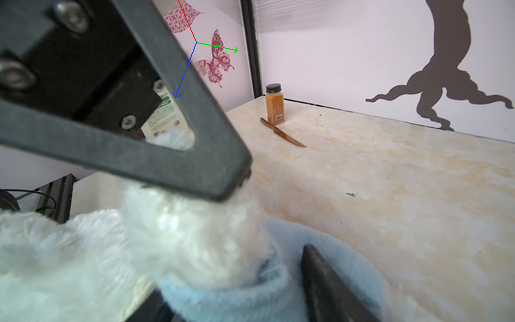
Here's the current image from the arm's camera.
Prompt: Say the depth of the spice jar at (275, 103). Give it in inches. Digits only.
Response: 20.5

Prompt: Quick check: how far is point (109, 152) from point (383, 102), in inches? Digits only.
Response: 24.6

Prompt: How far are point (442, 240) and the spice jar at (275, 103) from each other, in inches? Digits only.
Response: 16.2

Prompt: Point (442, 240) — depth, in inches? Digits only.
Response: 8.9

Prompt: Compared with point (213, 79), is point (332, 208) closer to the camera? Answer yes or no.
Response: yes

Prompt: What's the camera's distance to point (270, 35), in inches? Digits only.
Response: 27.6

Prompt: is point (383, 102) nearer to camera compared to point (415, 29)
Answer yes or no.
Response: no

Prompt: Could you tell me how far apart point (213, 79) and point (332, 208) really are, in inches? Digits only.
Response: 24.4

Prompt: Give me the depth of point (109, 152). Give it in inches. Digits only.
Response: 1.9

